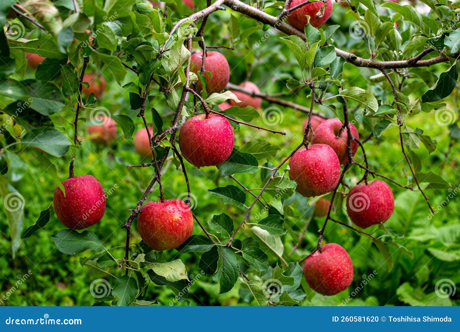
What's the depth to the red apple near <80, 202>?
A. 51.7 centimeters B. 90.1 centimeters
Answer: B
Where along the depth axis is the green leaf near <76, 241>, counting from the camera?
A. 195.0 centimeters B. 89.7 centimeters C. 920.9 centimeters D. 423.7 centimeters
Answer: B
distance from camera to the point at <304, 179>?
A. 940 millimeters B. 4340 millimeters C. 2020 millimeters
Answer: A
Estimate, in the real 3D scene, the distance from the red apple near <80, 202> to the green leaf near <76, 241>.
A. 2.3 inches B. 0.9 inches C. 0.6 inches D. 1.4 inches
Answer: A
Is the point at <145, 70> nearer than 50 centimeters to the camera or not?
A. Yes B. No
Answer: B
